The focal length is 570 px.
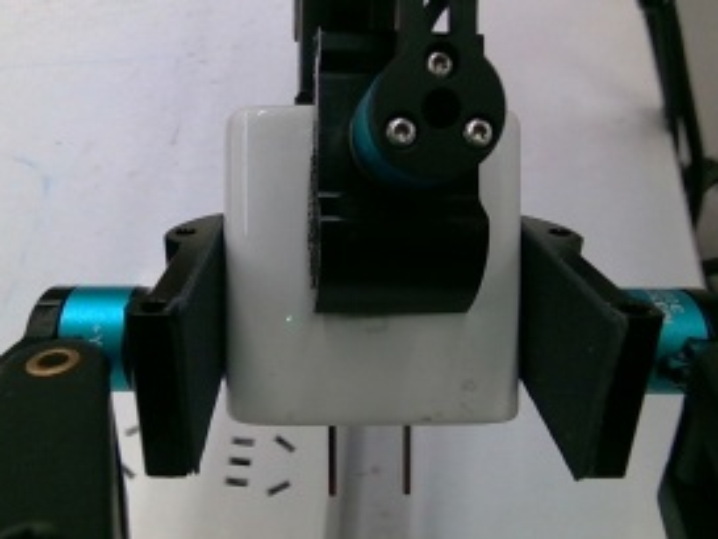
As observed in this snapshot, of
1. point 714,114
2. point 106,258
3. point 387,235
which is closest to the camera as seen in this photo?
point 387,235

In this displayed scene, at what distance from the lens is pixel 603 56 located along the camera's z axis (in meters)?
0.285

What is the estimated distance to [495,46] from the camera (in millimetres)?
295

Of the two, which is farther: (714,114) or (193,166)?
(714,114)

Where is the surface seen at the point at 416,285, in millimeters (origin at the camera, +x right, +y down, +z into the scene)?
(8, 2, 84)

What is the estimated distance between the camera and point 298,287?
0.279 feet

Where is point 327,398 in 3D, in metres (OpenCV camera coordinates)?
(-0.005, 0.019, 0.086)

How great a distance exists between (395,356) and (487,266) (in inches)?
0.75

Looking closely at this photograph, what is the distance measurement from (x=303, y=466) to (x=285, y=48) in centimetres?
22.7

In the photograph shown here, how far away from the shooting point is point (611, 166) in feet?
0.842

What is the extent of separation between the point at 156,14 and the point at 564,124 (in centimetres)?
24.8

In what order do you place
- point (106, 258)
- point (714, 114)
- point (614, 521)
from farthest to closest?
point (714, 114)
point (106, 258)
point (614, 521)

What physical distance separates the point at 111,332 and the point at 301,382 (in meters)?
0.028

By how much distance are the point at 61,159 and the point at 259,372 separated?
10.40 inches

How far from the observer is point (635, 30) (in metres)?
0.291

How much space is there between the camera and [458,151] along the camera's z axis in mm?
74

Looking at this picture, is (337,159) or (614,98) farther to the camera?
(614,98)

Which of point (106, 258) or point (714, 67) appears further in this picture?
point (714, 67)

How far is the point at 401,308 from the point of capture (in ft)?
0.282

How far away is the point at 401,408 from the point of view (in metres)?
0.086

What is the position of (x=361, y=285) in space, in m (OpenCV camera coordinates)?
(0.000, 0.002, 0.083)

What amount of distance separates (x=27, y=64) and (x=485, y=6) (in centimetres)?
27.3

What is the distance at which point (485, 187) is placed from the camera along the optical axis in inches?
3.44
